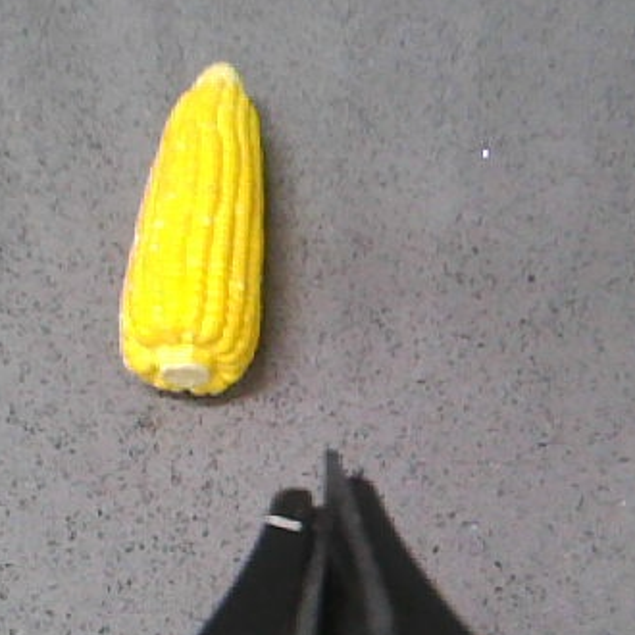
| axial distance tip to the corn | 216 millimetres. |
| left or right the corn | Left. |
